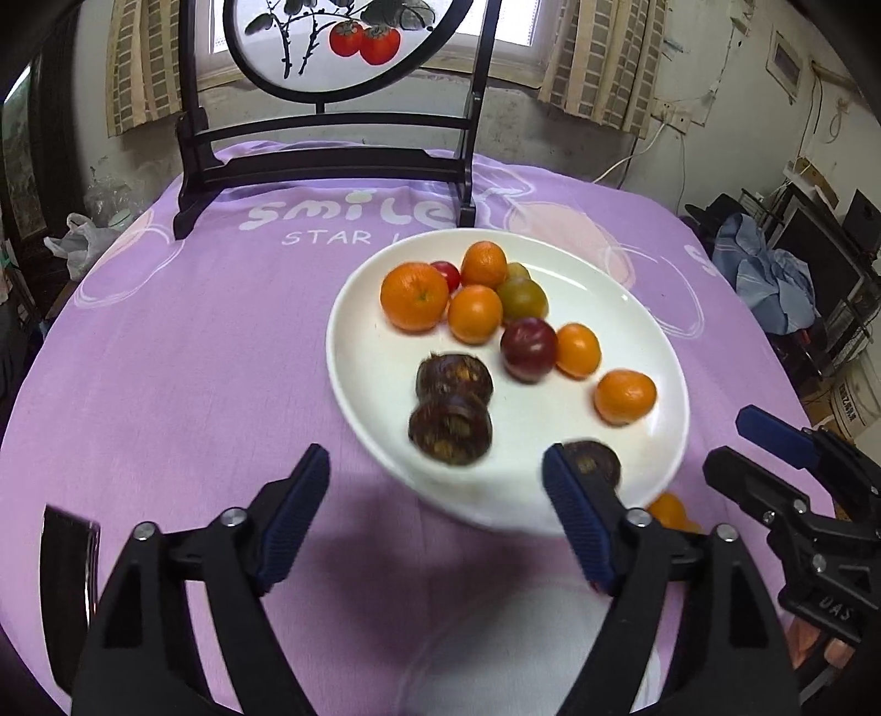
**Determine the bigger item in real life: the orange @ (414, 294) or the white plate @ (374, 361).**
white plate

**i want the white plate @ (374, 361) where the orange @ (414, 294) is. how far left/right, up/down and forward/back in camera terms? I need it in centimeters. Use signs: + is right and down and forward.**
[+2.5, -4.2, -0.5]

